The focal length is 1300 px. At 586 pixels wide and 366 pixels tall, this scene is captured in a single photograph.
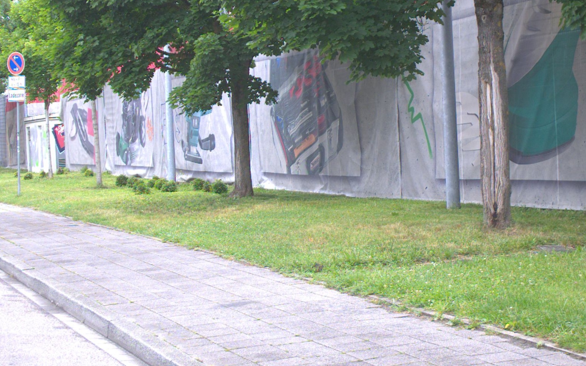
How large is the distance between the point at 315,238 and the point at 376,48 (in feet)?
7.98

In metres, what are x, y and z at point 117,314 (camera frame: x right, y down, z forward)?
(-1.53, 1.14, 11.34)

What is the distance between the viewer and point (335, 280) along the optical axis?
12496 mm

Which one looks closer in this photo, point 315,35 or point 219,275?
point 219,275

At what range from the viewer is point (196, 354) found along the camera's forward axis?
9208mm

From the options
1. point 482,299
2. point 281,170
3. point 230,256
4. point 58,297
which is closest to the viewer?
point 482,299

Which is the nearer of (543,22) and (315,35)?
(315,35)

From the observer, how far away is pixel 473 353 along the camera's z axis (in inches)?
337

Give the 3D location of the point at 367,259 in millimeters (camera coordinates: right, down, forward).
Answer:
(781, 792, 13668)

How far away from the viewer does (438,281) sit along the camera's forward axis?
1119 centimetres

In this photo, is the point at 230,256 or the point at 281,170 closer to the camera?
the point at 230,256

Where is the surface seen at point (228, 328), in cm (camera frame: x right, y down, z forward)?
(-51, 114, 1034)

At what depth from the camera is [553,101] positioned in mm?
18293

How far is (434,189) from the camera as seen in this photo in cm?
2217

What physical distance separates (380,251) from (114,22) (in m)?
10.0

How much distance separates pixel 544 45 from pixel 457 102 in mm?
1606

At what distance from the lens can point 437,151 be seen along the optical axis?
866 inches

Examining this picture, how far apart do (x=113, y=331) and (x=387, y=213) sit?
935 centimetres

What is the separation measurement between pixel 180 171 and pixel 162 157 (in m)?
5.64

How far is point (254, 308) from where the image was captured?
11.3m

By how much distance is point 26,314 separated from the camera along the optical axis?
40.8 ft

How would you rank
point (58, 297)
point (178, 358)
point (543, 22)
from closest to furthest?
point (178, 358), point (58, 297), point (543, 22)

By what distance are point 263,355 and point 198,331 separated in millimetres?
1229
